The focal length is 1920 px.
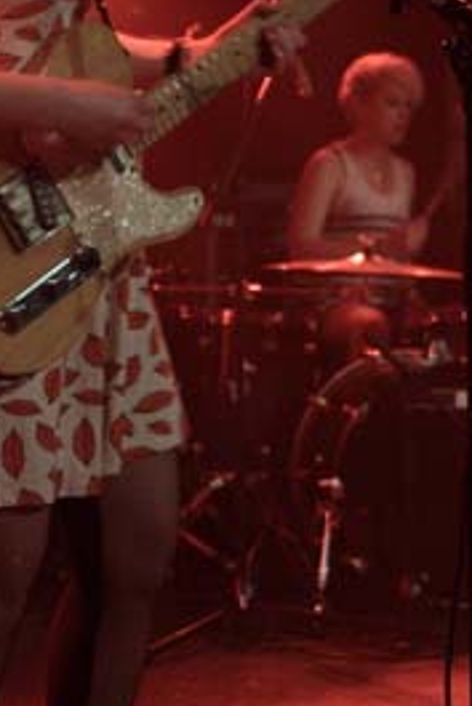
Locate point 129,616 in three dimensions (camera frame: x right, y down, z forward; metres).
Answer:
(-0.17, 0.42, 3.06)

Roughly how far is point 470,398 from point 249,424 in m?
3.95

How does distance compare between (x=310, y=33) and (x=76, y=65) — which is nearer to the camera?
(x=76, y=65)

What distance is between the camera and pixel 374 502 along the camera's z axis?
6430 millimetres

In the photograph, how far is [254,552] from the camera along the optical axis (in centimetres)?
632

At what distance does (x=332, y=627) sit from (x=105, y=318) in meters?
3.11

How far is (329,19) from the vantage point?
30.4 ft

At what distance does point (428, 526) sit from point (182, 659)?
1360mm

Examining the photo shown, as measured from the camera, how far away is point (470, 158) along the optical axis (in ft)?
8.53

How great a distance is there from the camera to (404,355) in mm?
6176

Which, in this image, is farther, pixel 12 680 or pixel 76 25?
pixel 12 680

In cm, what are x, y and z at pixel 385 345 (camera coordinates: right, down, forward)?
(48, -3, 617)

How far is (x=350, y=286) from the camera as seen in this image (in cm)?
618

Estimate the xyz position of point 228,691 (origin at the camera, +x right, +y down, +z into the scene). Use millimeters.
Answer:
(-21, 863, 4928)

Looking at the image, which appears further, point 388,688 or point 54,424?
point 388,688

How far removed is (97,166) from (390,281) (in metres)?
3.44

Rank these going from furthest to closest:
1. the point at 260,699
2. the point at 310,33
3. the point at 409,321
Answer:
the point at 310,33 → the point at 409,321 → the point at 260,699

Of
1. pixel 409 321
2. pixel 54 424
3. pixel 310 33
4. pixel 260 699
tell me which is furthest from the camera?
pixel 310 33

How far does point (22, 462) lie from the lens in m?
2.69

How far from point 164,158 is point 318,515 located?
3166 millimetres

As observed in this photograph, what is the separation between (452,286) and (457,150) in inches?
50.4

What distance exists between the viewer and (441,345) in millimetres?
6195

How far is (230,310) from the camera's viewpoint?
21.0 ft
